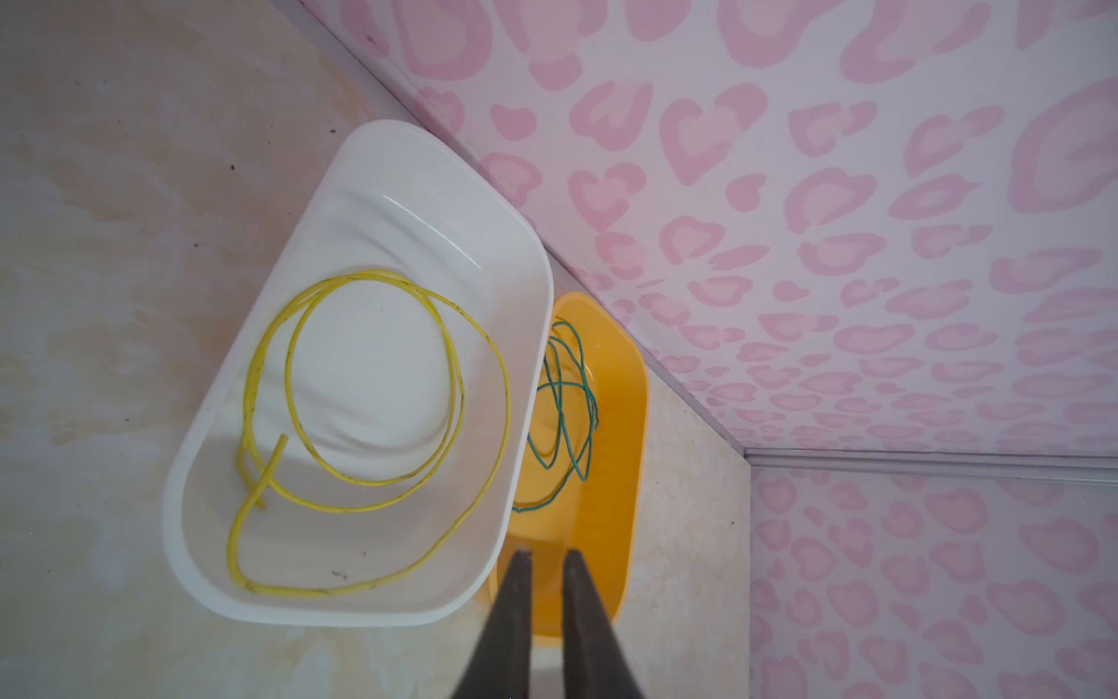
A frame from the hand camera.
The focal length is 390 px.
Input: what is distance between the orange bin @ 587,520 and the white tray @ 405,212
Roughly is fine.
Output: About 299 mm apart.
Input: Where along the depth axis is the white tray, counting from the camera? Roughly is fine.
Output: 281 mm.
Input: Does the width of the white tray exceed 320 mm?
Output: no
